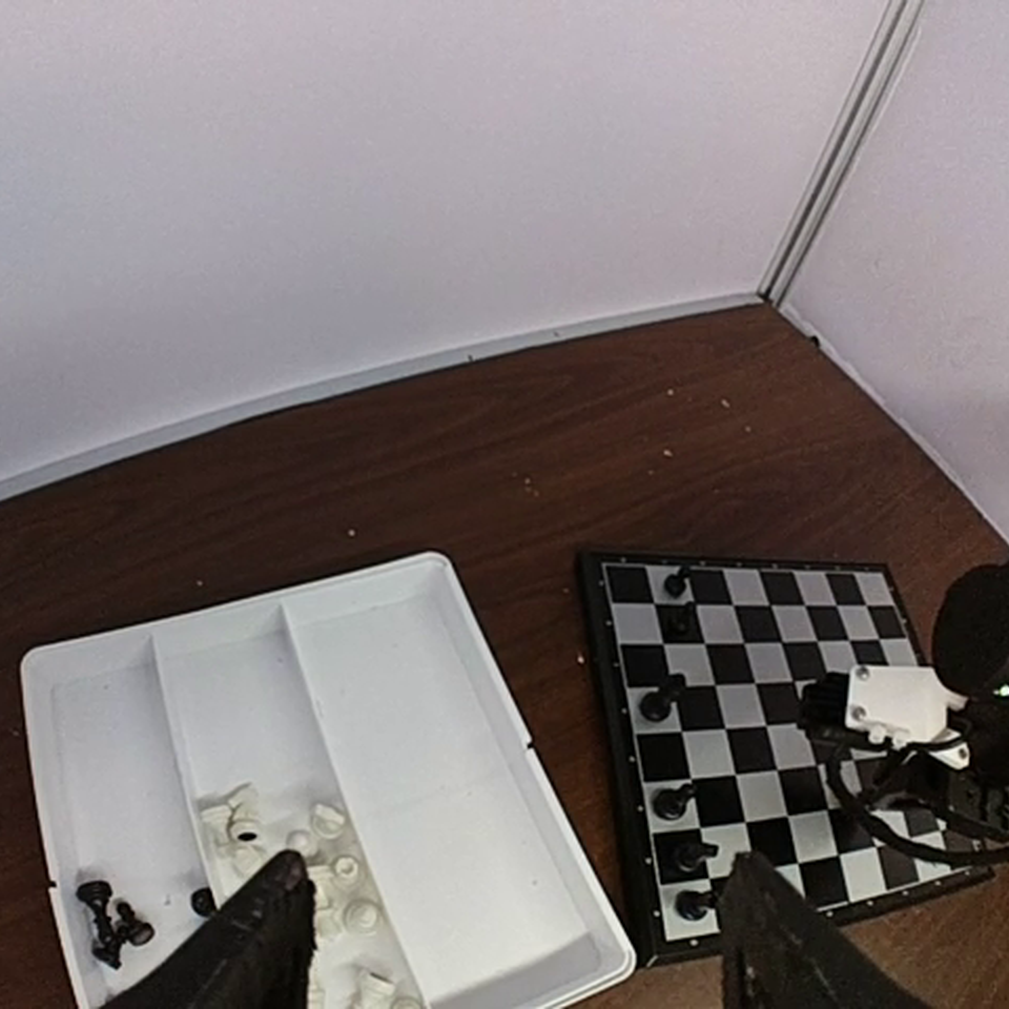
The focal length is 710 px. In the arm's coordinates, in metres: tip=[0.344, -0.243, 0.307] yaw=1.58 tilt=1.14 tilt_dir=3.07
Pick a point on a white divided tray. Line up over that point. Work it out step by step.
White divided tray: pixel (352, 692)
Going straight down, the gripper lands at: (413, 987)
Gap right in the picture ≈ -0.048 m
Gap up in the picture ≈ 0.169 m
Picture right, in the arm's axes = (cos(yaw), sin(yaw)) = (cos(1.58), sin(1.58)) = (-0.009, 1.000)
Picture up, in the arm's axes = (-sin(yaw), cos(yaw)) = (-1.000, -0.009)
Move = gap right * picture right + gap up * picture up = -0.048 * (-0.009, 1.000) + 0.169 * (-1.000, -0.009) = (-0.169, -0.050) m
New position = tip + move = (0.344, -0.243) + (-0.169, -0.050) = (0.175, -0.293) m
Distance to move = sqrt((-0.169)^2 + (-0.050)^2) = 0.176 m
Already lined up (within 0.02 m)? 0.176 >= 0.02, so no
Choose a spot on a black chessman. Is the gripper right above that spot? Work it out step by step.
Black chessman: pixel (654, 705)
Going straight down, the gripper lands at: (413, 987)
Gap right in the picture ≈ 0.136 m
Gap up in the picture ≈ 0.172 m
Picture right, in the arm's axes = (cos(yaw), sin(yaw)) = (cos(1.58), sin(1.58)) = (-0.009, 1.000)
Picture up, in the arm's axes = (-sin(yaw), cos(yaw)) = (-1.000, -0.009)
Move = gap right * picture right + gap up * picture up = 0.136 * (-0.009, 1.000) + 0.172 * (-1.000, -0.009) = (-0.173, 0.134) m
New position = tip + move = (0.344, -0.243) + (-0.173, 0.134) = (0.171, -0.109) m
Distance to move = sqrt((-0.173)^2 + 0.134^2) = 0.219 m
Lined up (within 0.02 m)? 0.219 >= 0.02, so no
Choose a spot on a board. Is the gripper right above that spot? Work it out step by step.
Board: pixel (772, 625)
Going straight down, the gripper lands at: (413, 987)
Gap right in the picture ≈ 0.238 m
Gap up in the picture ≈ 0.245 m
Picture right, in the arm's axes = (cos(yaw), sin(yaw)) = (cos(1.58), sin(1.58)) = (-0.009, 1.000)
Picture up, in the arm's axes = (-sin(yaw), cos(yaw)) = (-1.000, -0.009)
Move = gap right * picture right + gap up * picture up = 0.238 * (-0.009, 1.000) + 0.245 * (-1.000, -0.009) = (-0.247, 0.236) m
New position = tip + move = (0.344, -0.243) + (-0.247, 0.236) = (0.097, -0.007) m
Distance to move = sqrt((-0.247)^2 + 0.236^2) = 0.342 m
Lined up (within 0.02 m)? 0.342 >= 0.02, so no
